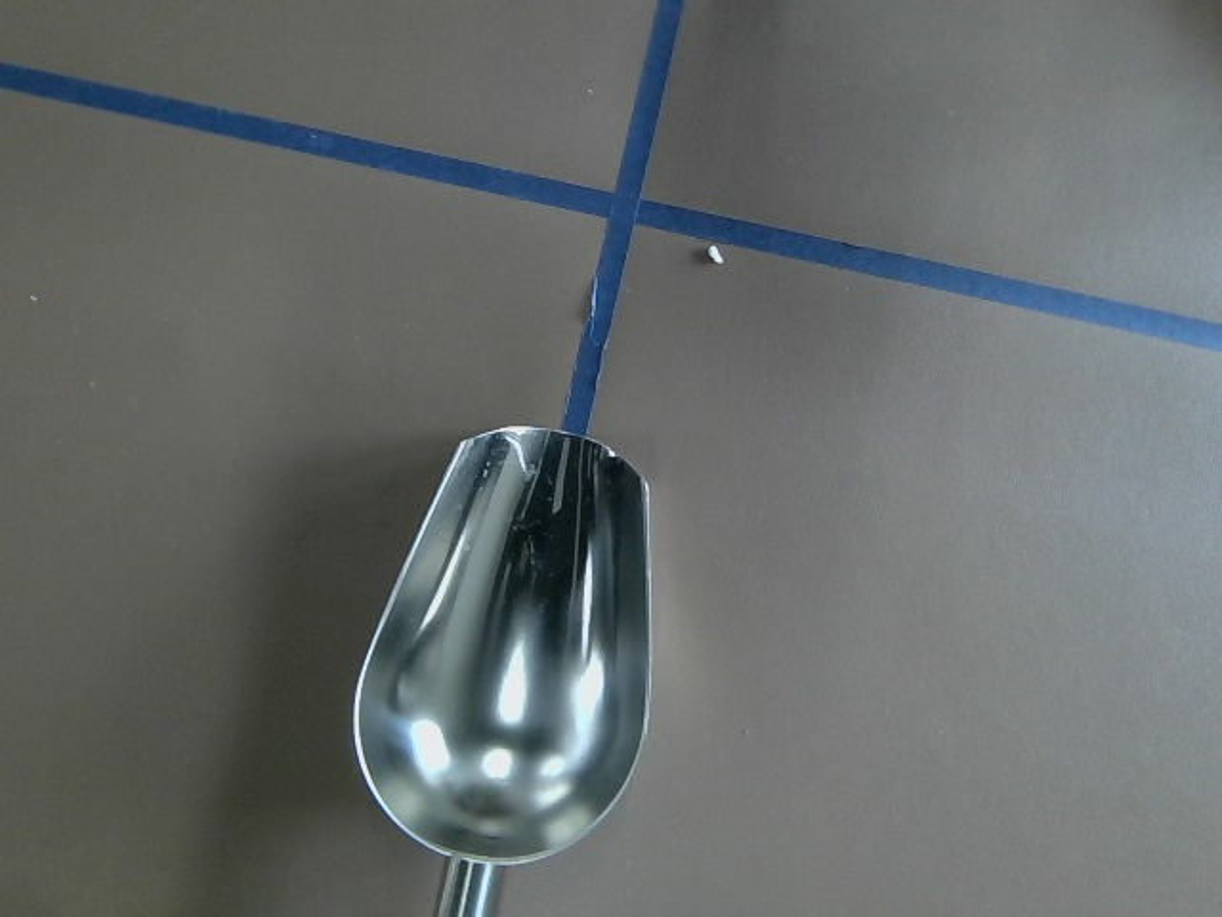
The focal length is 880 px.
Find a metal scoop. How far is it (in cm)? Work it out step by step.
Position in the image: (503, 688)
Edge pixels: (502, 430), (502, 864)
Size in the image = 864 - 430 = 434 px
Real size ~ 14.8 cm
Distance = focal length * real size / size in the image = 880 * 14.8 / 434 = 30.0 cm
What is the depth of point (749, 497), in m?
0.34
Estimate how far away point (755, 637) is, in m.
0.34
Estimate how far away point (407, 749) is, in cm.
30.3
